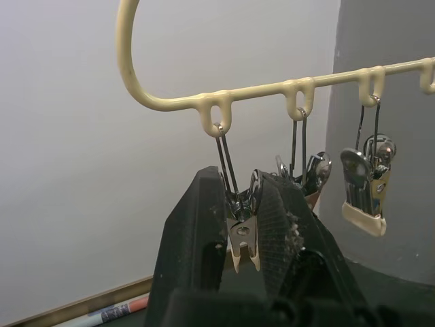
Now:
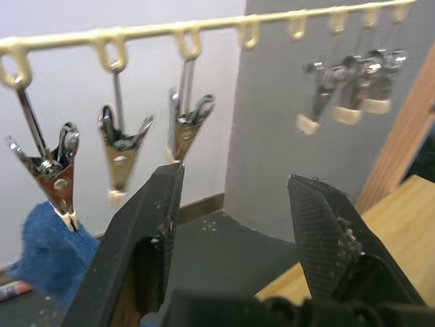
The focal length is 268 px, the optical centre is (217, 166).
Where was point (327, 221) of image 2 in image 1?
on the gripper
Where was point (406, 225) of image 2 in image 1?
out of view
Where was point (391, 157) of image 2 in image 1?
out of view
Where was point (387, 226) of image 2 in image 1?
out of view
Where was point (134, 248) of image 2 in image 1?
on the gripper
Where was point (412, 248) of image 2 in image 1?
out of view
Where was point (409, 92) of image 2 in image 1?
out of view
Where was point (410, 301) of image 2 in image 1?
on the gripper
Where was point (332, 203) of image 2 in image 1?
on the gripper
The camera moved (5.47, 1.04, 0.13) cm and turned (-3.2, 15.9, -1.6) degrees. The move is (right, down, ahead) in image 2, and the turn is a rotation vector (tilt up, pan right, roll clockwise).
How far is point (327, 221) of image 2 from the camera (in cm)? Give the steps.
Match in image 1: it moves with the camera, so can't triangulate
Depth ≈ 7.3 cm
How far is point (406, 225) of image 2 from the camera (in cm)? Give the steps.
Match in image 1: out of view, so can't triangulate
Depth ≈ 37.3 cm
